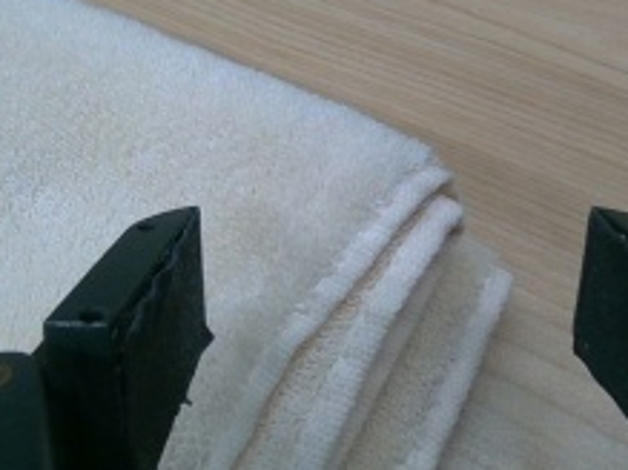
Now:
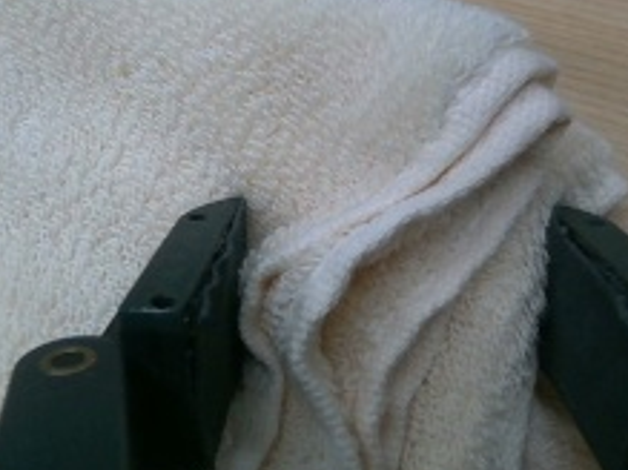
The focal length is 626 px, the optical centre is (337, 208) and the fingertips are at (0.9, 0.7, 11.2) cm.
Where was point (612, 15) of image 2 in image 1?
[500, 150]
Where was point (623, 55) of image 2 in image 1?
[505, 182]
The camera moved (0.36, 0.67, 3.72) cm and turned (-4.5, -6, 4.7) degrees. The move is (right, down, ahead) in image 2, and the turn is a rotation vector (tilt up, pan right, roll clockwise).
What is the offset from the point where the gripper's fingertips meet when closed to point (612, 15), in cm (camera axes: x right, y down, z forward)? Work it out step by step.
In image 1: (500, 150)
Lens distortion: small
Corrected for the turn = (500, 150) rotated by (4.5, 6, -4.7) degrees = (567, 81)
Disparity in y = 81 - 15 = 66 px
Pixels from centre = 81 - 208 = -127 px
Depth = (focal length * move down - pixels from centre * move ahead) / disparity = (626 * 0.67 - (-127) * 3.72) / 66 = (419.42 - (-472.44)) / 66 = 891.86 / 66 = 13.5 cm
Right of the camera = (x - centre x) * depth / focal length = (612 - 337) * 13.5 / 626 = 5.9 cm
Down from the camera = (y - centre y) * depth / focal length = (15 - 208) * 13.5 / 626 = -4.2 cm
From the fingertips = (right, down, depth) - fingertips = (5.9, -4.2, 13.5) - (0.9, 0.7, 11.2) = (5.0, -4.9, 2.3) cm
Between the fingers? no
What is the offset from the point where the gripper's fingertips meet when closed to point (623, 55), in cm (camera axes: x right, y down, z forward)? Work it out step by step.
In image 1: (505, 182)
Lens distortion: small
Corrected for the turn = (505, 182) rotated by (4.5, 6, -4.7) degrees = (574, 114)
Disparity in y = 114 - 55 = 59 px
Pixels from centre = 114 - 208 = -94 px
Depth = (focal length * move down - pixels from centre * move ahead) / disparity = (626 * 0.67 - (-94) * 3.72) / 59 = (419.42 - (-349.68)) / 59 = 769.1 / 59 = 13.0 cm
Right of the camera = (x - centre x) * depth / focal length = (623 - 337) * 13.0 / 626 = 5.9 cm
Down from the camera = (y - centre y) * depth / focal length = (55 - 208) * 13.0 / 626 = -3.2 cm
From the fingertips = (right, down, depth) - fingertips = (5.9, -3.2, 13.0) - (0.9, 0.7, 11.2) = (5.0, -3.9, 1.8) cm
Between the fingers? no
